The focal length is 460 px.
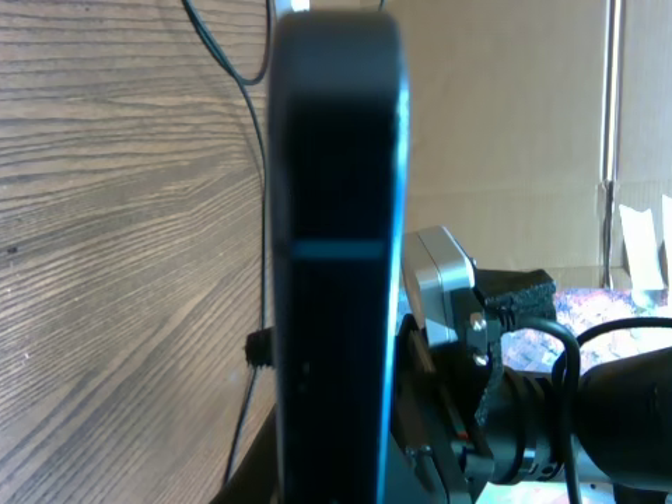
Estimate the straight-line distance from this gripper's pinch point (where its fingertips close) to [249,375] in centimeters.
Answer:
38.8

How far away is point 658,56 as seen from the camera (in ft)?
2.515

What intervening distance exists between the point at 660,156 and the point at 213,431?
869mm

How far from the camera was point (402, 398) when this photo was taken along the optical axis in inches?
8.16

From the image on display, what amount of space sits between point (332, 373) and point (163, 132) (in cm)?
34.7

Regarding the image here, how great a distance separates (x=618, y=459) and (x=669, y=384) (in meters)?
0.046

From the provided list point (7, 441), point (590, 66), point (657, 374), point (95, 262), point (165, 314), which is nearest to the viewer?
point (657, 374)

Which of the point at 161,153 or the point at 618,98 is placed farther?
the point at 618,98

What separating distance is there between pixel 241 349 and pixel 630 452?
340 millimetres

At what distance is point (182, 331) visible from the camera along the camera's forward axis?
1.211 feet

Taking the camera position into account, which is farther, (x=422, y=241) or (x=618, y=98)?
(x=618, y=98)

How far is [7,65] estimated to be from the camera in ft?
0.790

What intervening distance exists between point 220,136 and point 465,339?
321 mm

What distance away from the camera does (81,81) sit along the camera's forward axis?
285mm

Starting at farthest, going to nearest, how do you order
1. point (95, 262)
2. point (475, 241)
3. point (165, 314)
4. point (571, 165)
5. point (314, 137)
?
point (475, 241)
point (571, 165)
point (165, 314)
point (95, 262)
point (314, 137)

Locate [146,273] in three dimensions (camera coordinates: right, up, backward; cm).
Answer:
(-13.9, -1.6, -33.2)

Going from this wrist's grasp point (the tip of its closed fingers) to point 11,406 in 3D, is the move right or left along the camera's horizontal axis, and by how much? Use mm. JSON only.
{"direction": "left", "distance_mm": 171}

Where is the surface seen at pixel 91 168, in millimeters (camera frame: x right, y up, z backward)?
(-157, 54, -290)

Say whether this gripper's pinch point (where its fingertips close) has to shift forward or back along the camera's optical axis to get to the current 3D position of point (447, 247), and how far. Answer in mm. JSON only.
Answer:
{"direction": "forward", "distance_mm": 103}

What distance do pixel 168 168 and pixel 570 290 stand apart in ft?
2.842

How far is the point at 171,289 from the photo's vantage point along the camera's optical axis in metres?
0.358

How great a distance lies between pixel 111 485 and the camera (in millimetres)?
298

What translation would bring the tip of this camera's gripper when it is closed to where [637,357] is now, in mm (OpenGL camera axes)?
(133, -12, -103)

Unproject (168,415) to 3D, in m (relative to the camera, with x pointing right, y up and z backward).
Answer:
(-0.130, -0.127, -0.351)

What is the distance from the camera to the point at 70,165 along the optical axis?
0.276m

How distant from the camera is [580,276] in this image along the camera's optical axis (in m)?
0.927
